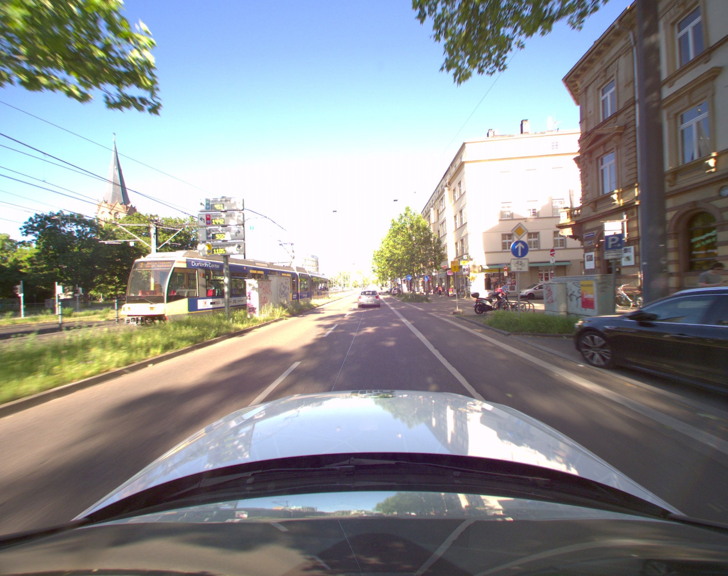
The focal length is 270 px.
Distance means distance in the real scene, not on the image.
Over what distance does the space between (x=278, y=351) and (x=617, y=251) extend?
30.4 feet

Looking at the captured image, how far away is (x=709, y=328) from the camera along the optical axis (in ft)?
10.8

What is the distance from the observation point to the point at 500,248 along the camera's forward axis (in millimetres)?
29628

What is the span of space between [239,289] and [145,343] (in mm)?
8905

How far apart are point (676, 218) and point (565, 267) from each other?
65.4ft

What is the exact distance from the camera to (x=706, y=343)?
3.30 metres

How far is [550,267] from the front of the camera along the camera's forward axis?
29.2 m

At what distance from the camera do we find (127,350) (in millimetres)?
5593

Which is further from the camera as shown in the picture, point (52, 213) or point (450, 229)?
point (52, 213)

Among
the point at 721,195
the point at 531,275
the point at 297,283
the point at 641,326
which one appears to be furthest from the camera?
the point at 531,275

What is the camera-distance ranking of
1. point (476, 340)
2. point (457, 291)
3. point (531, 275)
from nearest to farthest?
point (476, 340), point (531, 275), point (457, 291)

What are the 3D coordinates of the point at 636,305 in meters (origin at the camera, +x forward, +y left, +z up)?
(4.27, -4.19, -0.30)

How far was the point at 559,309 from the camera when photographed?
30.2 feet

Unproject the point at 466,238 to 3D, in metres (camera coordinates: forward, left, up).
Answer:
(30.68, -10.94, 5.28)

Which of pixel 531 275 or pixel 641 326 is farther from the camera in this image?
pixel 531 275

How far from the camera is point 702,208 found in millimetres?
10267

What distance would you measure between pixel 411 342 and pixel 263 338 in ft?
14.7

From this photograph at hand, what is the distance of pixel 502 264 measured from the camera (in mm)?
29309

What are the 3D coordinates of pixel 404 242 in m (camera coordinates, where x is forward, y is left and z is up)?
(30.15, -3.97, 4.85)

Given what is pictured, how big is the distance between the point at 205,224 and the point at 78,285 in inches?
1762

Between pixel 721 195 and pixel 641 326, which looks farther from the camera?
pixel 721 195

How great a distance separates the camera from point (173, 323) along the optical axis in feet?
29.4

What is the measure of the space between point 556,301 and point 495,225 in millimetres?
22814
